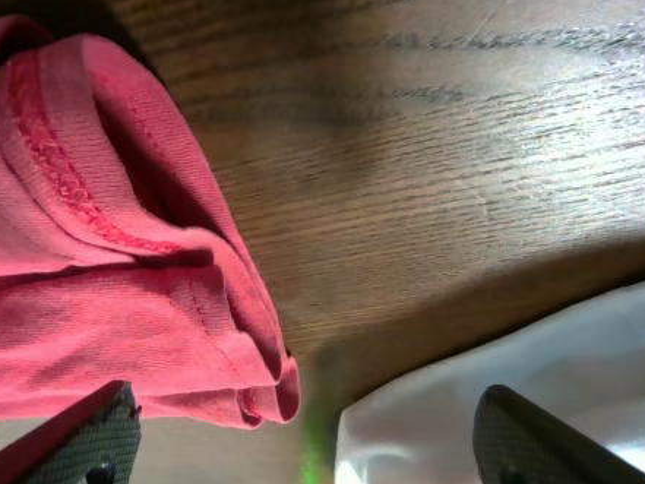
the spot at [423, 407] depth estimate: 6.6 in.
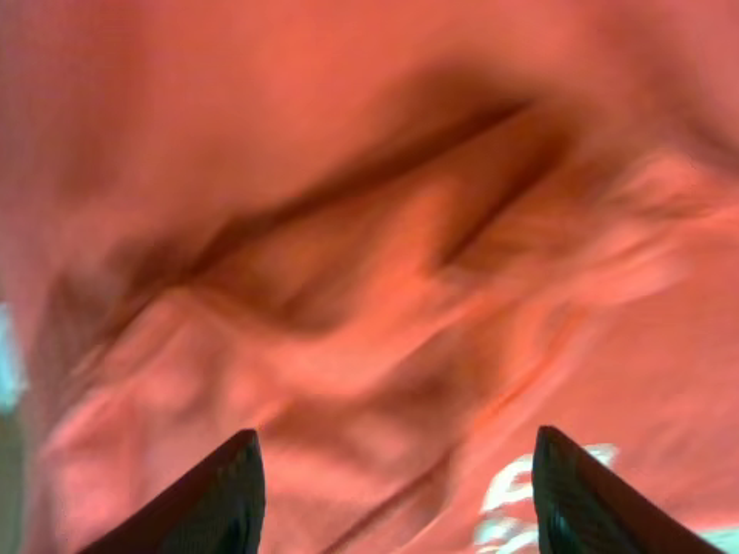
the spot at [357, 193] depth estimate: 6.9 in.
